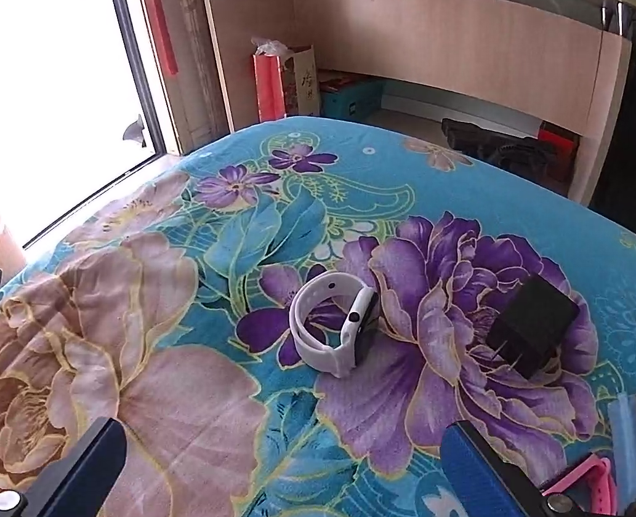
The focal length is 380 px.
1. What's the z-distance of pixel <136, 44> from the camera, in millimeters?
Roughly 1145 millimeters.
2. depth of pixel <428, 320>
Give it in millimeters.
It's 217 millimeters away.
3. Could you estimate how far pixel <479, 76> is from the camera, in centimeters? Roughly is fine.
115 centimeters, roughly.
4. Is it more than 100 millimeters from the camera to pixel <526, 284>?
Yep
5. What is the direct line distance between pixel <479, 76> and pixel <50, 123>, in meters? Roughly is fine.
That's roughly 1.59 meters.
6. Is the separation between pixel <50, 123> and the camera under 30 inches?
Nope
